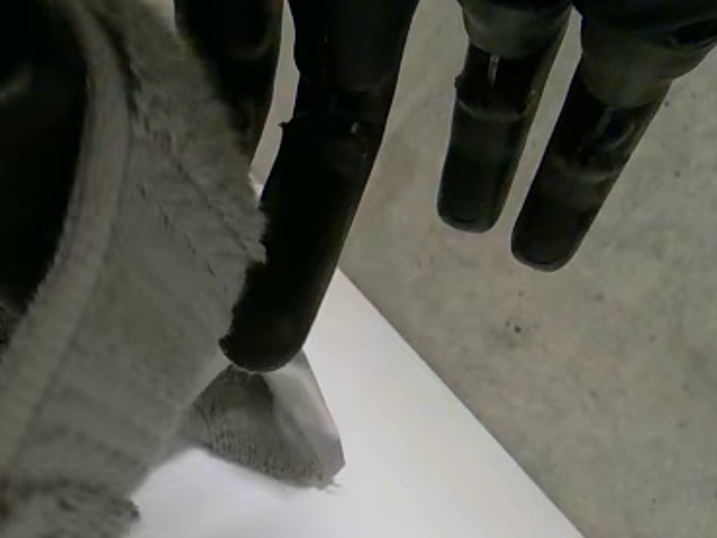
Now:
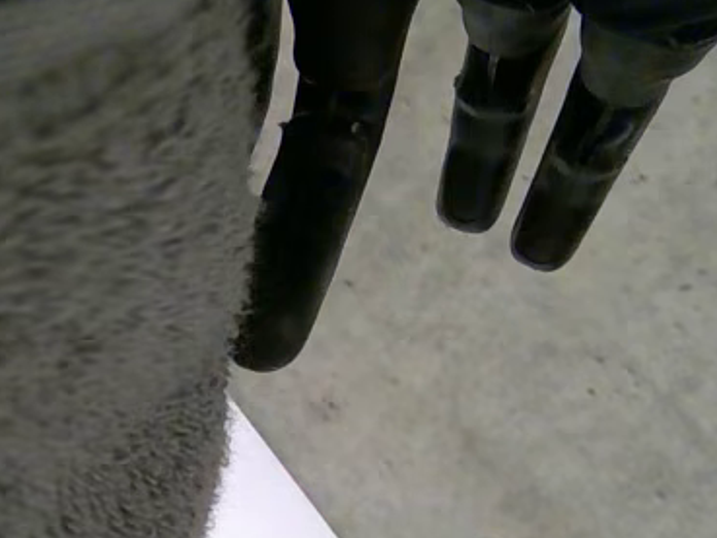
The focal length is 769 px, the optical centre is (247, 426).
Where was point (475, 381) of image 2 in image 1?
[705, 291]
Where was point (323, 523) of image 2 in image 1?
[516, 465]
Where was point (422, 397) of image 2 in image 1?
[636, 313]
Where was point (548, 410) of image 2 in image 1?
out of view
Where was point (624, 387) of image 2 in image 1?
out of view
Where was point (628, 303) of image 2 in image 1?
out of view
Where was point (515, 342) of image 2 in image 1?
out of view
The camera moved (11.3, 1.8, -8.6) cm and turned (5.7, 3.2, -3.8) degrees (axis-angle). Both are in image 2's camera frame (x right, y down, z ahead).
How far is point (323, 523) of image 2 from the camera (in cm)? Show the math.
Same point in image 1: (516, 465)
Lens distortion: small
Corrected for the turn = (516, 465) rotated by (-5.7, -3.2, 3.8) degrees = (466, 557)
Parallax in x = 466 - 323 = 143 px
Pixels from centre = 466 - 247 = 219 px
Depth = (focal length · move right - pixels from centre · move ahead) / parallax = (769 · 11.3 - 219 · (-8.6)) / 143 = (8689.7 - (-1883.4)) / 143 = 10573.1 / 143 = 73.9 cm
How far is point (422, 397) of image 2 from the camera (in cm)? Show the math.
Same point in image 1: (636, 313)
Lens distortion: small
Corrected for the turn = (636, 313) rotated by (-5.7, -3.2, 3.8) degrees = (585, 416)
Parallax in x = 585 - 422 = 163 px
Pixels from centre = 585 - 247 = 338 px
Depth = (focal length · move right - pixels from centre · move ahead) / parallax = (769 · 11.3 - 338 · (-8.6)) / 163 = (8689.7 - (-2906.8)) / 163 = 11596.5 / 163 = 71.1 cm
